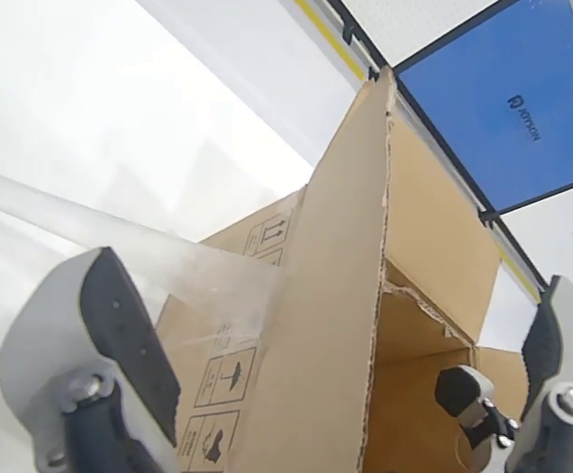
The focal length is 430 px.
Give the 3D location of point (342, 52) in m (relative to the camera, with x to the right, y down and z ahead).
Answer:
(0.305, -0.990, 2.344)

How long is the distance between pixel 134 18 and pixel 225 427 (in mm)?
448

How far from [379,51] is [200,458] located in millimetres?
2525

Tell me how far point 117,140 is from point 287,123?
143.5 centimetres

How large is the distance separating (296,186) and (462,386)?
0.343 metres

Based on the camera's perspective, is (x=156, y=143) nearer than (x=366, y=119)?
No

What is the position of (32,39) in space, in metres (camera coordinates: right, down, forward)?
(-0.221, -0.171, 0.400)

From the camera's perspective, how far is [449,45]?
7.471ft

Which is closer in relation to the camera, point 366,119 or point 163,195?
point 366,119

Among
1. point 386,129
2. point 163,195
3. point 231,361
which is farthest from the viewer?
point 163,195

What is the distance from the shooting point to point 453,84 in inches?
96.22

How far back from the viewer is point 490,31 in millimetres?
2166

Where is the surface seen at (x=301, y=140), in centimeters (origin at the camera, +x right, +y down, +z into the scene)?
(6.7, -40.1, 184.4)

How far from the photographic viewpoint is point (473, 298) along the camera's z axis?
483mm

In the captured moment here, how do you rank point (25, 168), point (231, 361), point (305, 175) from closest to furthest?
point (231, 361), point (25, 168), point (305, 175)

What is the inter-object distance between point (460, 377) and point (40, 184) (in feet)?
1.275

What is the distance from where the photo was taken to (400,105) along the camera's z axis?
8.627 feet

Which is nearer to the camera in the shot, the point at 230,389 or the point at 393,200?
the point at 230,389

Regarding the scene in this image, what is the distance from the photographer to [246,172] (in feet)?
1.776

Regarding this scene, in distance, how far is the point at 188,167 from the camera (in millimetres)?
478

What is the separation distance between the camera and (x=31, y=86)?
0.384 m

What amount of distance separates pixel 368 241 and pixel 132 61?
397 mm

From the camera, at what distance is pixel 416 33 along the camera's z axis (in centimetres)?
227.2
